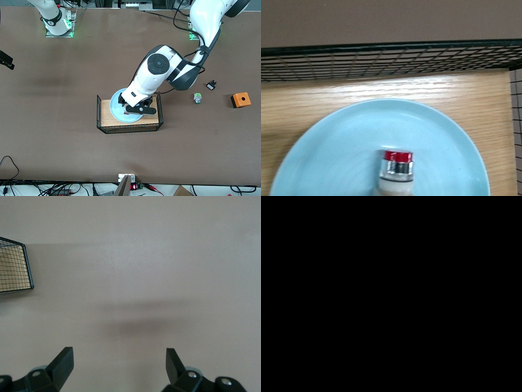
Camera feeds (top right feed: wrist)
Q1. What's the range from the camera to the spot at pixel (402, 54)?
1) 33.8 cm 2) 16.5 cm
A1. 2

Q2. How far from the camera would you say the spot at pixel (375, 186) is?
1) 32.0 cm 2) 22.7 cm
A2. 2

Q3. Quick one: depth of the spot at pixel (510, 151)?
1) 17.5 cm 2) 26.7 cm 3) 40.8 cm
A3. 2

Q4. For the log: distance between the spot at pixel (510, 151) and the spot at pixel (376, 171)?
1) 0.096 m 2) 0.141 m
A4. 2

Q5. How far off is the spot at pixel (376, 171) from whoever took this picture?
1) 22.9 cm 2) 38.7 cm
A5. 1

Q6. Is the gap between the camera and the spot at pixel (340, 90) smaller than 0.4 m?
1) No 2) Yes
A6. 2

